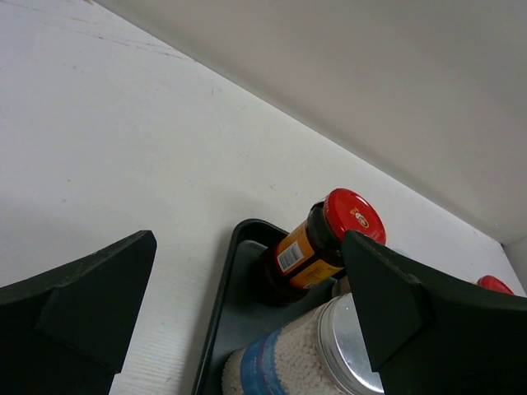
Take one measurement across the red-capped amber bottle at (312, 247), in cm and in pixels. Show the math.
Physical size ≈ 15.3 cm
Edge pixels: (251, 287), (372, 208)
Size in pixels = √((372 - 251)² + (287 - 208)²) = 145 px
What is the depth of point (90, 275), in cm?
9.5
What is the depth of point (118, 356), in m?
0.113
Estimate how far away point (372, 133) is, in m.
0.653
